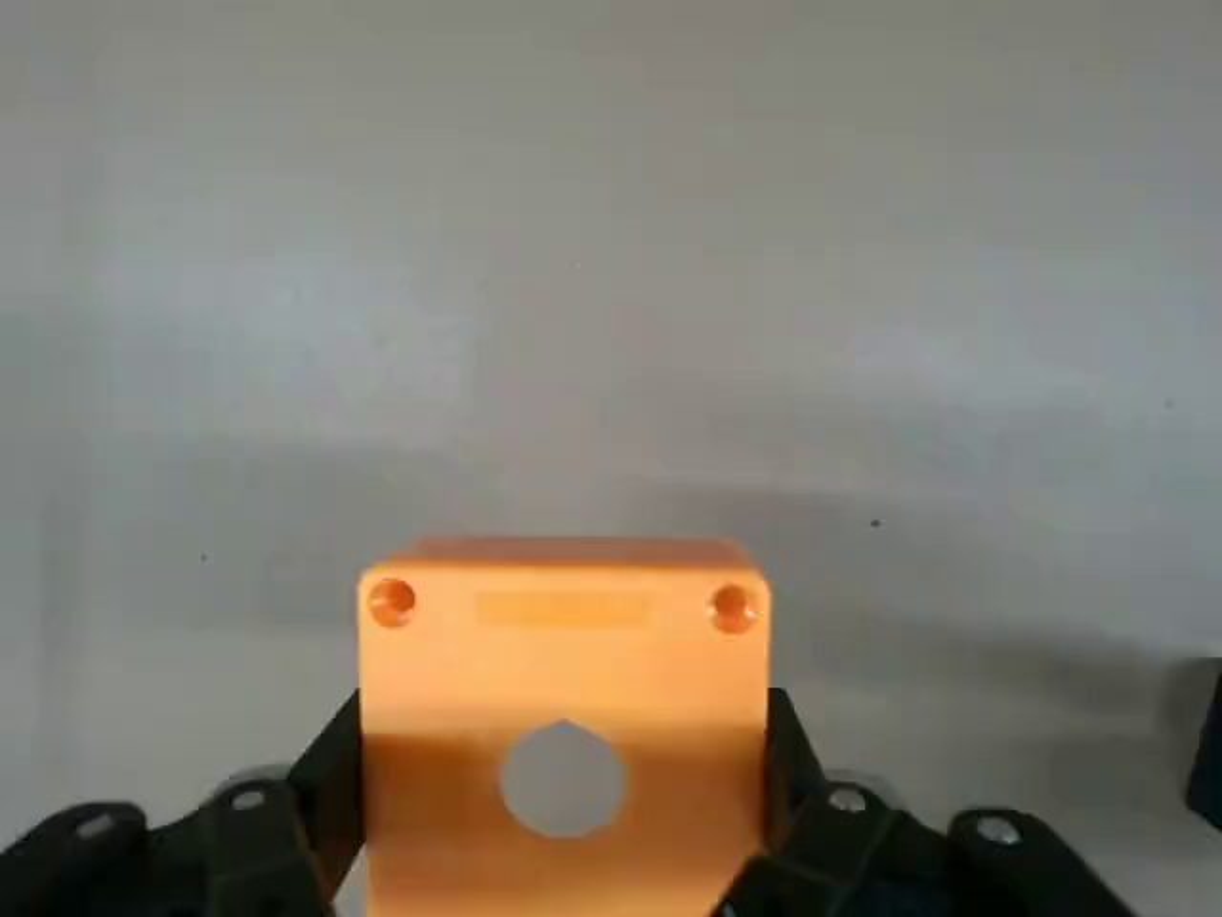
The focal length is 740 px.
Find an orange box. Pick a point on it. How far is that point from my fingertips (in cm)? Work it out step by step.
Where the fingertips would meet: pixel (575, 709), depth ≈ 15.6 cm
Orange box: pixel (493, 639), depth ≈ 12.4 cm
Forward = object depth - fingertip depth = 12.4 - 15.6 = -3.2 cm
Right of the fingertips ≈ -1.2 cm
Down from the fingertips ≈ -2.2 cm
Total distance = √(forward² + right² + down²) = √((-3.2)² + (-1.2)² + (-2.2)²) = 4.1 cm
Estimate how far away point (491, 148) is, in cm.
31.0
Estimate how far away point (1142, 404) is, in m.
0.325
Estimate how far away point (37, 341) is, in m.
0.316
